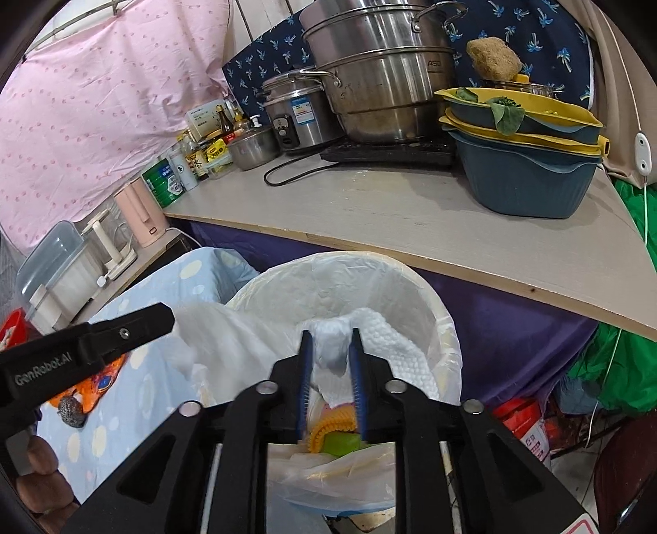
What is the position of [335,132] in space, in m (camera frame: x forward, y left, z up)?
(0.639, -0.016, 0.404)

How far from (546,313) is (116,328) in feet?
1.525

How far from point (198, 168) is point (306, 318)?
930 mm

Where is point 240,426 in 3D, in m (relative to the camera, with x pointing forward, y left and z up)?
(0.060, 0.025, -0.042)

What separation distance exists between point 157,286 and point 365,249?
0.417m

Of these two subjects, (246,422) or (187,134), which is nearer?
(246,422)

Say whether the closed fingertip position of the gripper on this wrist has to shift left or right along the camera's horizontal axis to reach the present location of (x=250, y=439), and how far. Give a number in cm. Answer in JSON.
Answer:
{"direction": "left", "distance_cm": 2.2}

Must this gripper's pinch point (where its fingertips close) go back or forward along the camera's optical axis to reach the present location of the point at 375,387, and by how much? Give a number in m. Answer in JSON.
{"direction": "back", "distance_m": 0.046}

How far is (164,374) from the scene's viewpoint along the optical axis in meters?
0.266

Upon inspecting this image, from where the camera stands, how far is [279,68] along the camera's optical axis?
2.484 feet

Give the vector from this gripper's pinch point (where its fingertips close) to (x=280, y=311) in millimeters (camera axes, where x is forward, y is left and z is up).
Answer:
(208, 68, -10)

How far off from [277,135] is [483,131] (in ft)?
1.984

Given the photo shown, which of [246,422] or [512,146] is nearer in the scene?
[246,422]

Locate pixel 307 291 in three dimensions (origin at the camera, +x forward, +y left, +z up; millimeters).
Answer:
(338, 30, -21)

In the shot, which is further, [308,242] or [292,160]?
[292,160]

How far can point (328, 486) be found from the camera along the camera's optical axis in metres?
0.131

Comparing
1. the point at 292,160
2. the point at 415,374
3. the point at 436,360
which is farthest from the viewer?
the point at 292,160

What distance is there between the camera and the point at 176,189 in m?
0.864

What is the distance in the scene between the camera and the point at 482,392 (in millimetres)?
503

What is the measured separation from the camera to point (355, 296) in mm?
331

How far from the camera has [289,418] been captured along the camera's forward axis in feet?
0.228

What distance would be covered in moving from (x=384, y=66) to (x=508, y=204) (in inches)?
11.18

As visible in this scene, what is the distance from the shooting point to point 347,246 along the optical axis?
305mm

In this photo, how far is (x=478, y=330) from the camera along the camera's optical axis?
38.6 centimetres

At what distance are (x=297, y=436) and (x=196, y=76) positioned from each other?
4.511ft

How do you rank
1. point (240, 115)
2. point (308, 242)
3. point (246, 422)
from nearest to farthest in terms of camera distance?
point (246, 422) < point (308, 242) < point (240, 115)

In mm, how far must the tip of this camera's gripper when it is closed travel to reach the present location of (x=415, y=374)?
55
